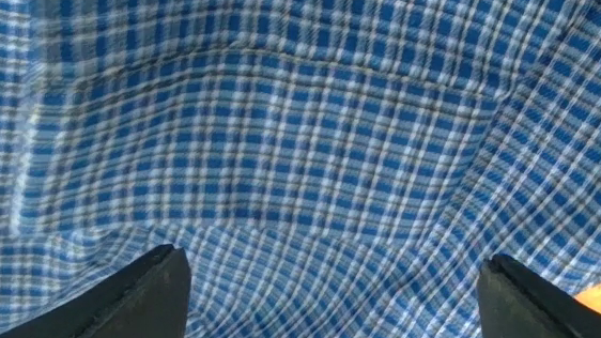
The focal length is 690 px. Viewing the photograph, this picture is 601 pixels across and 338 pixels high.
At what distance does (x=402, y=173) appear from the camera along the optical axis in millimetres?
195

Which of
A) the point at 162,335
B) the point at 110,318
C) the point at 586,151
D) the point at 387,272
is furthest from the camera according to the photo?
the point at 387,272

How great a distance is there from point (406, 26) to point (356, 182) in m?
0.048

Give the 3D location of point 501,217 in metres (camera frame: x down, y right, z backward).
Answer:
(0.014, 0.057, -0.191)

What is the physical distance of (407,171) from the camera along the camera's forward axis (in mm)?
194

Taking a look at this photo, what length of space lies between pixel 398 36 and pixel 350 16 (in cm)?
1.3

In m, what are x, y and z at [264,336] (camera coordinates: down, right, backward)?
(0.063, -0.013, -0.257)

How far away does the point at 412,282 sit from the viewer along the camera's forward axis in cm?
21.8

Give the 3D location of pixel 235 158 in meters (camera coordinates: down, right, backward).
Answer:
(-0.003, -0.018, -0.199)

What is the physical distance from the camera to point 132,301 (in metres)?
0.113

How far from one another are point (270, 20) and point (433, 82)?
4.6 cm

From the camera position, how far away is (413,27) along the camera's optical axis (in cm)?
17.3

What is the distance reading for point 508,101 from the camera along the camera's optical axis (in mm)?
177

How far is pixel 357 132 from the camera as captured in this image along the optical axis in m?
0.191

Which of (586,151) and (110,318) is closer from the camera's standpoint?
(110,318)

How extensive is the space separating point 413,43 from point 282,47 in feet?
0.113

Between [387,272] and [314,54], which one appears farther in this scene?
[387,272]

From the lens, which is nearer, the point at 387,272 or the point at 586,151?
the point at 586,151

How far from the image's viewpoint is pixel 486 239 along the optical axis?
0.196 meters

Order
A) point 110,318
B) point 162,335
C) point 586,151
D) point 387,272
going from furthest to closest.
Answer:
point 387,272 → point 586,151 → point 162,335 → point 110,318

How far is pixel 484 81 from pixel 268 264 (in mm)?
100

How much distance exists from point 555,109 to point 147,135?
0.107m

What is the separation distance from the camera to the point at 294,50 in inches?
7.25
